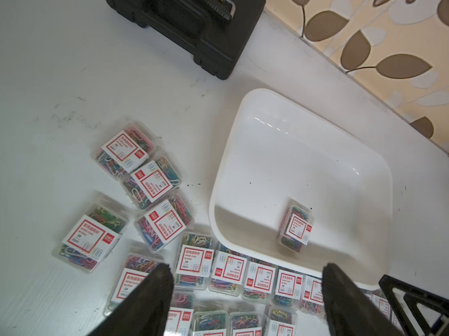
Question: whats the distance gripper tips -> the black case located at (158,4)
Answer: Approximately 0.411 m.

